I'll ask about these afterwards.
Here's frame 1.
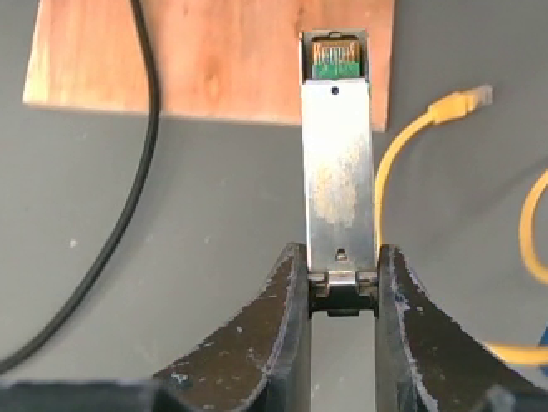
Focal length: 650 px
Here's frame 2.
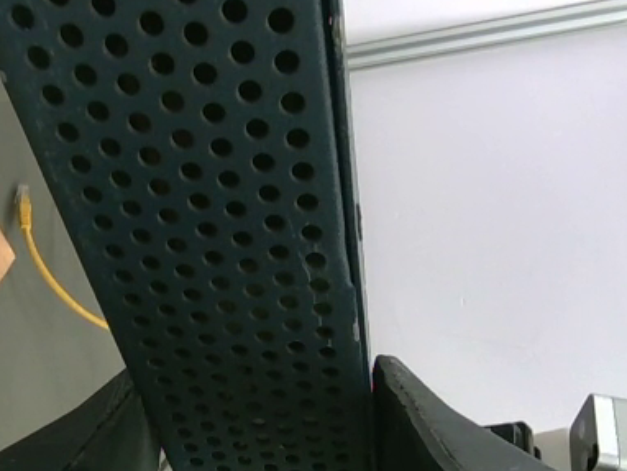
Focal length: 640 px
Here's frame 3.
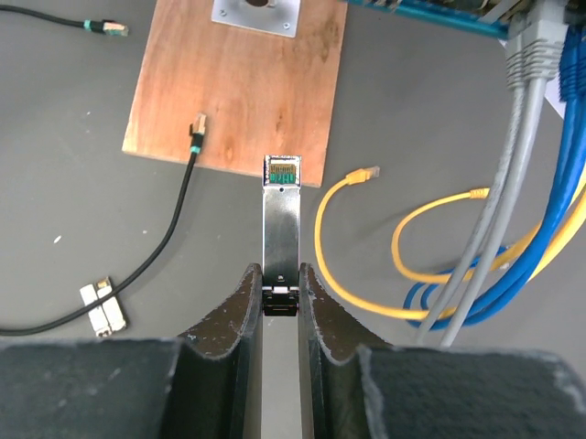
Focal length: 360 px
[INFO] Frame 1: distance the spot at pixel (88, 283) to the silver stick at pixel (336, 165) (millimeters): 305
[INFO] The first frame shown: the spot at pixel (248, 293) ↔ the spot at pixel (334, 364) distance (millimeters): 66
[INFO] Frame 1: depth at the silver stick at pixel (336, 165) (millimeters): 126
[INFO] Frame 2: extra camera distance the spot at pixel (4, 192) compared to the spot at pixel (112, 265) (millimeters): 426
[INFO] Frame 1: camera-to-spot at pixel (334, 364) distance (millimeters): 387
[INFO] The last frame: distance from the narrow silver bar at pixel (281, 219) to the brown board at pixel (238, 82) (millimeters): 334
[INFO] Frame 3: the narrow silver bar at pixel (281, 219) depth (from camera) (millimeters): 123
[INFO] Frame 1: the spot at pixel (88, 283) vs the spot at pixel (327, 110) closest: spot at pixel (327, 110)
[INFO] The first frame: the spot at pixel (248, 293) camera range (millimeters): 397
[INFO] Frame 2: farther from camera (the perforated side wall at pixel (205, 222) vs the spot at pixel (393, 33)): spot at pixel (393, 33)
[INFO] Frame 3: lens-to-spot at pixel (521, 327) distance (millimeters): 428
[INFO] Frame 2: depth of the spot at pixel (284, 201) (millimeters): 91
